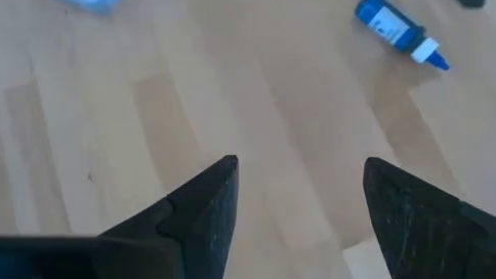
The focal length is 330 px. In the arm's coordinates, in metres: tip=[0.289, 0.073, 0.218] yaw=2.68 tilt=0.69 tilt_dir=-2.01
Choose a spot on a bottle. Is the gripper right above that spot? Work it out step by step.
Bottle: at (405, 35)
Where the gripper would land: (282, 215)
Gap right in the picture ~ 0.131 m
Gap up in the picture ~ 0.185 m
Picture right, in the arm's axes = (cos(yaw), sin(yaw)) = (cos(2.68), sin(2.68)) = (-0.895, 0.445)
Picture up, in the arm's axes = (-sin(yaw), cos(yaw)) = (-0.445, -0.895)
Move = gap right * picture right + gap up * picture up = 0.131 * (-0.895, 0.445) + 0.185 * (-0.445, -0.895) = (-0.200, -0.107) m
Goal = tip + move = (0.289, 0.073) + (-0.200, -0.107) = (0.089, -0.034) m
Length of the move = sqrt((-0.200)**2 + (-0.107)**2) = 0.227 m
Lined up (within 0.02 m)? 0.227 >= 0.02, so no
